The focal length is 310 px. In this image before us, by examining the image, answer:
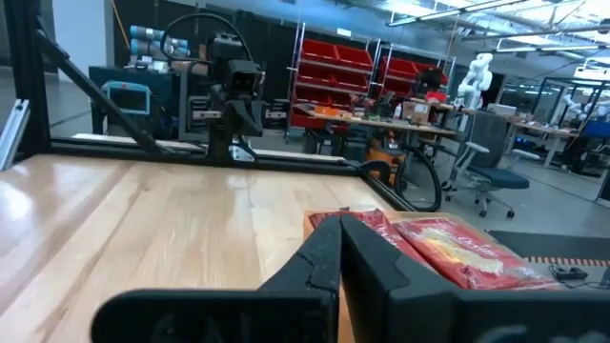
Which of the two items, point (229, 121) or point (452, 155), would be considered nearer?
point (229, 121)

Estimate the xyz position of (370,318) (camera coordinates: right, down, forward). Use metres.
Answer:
(0.014, 0.033, 0.069)

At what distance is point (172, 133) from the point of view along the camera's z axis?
2744mm

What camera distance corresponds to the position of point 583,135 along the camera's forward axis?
492.0cm

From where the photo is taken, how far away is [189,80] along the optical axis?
8.694 ft

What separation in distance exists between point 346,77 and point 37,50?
422.5 cm

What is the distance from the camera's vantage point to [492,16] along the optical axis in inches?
199.01

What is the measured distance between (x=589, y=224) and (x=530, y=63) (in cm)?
314.9

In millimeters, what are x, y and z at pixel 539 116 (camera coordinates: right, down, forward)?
(3950, -962, 5153)

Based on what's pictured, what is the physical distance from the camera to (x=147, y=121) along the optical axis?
7.992 feet

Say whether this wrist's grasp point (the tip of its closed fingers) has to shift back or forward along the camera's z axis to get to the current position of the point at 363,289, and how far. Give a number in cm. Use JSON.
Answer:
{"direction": "back", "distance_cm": 3.6}

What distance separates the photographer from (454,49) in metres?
5.229

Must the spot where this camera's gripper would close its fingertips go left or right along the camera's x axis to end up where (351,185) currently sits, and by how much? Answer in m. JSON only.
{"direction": "right", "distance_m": 0.097}

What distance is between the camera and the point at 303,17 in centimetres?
470.2

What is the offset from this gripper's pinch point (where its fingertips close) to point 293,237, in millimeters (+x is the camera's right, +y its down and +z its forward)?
(-31, 80, 365)

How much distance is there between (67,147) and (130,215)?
31.4 centimetres

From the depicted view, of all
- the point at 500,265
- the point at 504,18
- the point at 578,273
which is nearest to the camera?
the point at 500,265

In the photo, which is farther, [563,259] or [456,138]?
[456,138]

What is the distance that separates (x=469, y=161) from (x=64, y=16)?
17.350 feet

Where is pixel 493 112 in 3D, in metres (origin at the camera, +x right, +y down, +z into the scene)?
(1.990, -0.647, 3.256)

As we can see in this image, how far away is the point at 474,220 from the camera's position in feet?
9.504

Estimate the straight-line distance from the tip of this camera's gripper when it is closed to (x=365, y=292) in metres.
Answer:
0.038

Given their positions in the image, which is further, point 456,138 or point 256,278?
point 456,138

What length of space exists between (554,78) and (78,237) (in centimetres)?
658.1

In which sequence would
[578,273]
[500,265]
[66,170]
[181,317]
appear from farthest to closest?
1. [578,273]
2. [66,170]
3. [500,265]
4. [181,317]

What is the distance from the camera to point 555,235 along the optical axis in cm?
284.4

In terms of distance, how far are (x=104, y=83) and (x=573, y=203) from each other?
17.623 ft
